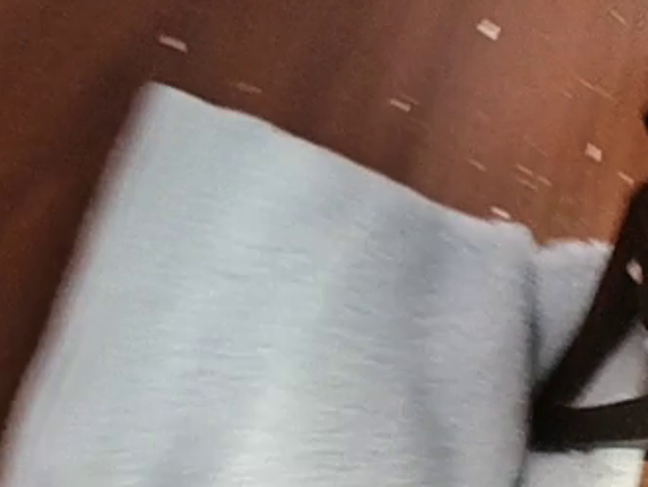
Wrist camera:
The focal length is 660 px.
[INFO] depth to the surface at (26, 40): 16.5 cm
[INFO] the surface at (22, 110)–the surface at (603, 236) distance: 20.5 cm
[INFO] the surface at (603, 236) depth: 23.8 cm
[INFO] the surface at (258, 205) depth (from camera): 17.8 cm
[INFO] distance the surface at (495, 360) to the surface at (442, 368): 1.6 cm
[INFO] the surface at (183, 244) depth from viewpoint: 16.7 cm
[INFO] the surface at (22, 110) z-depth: 16.0 cm
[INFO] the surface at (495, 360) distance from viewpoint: 18.3 cm
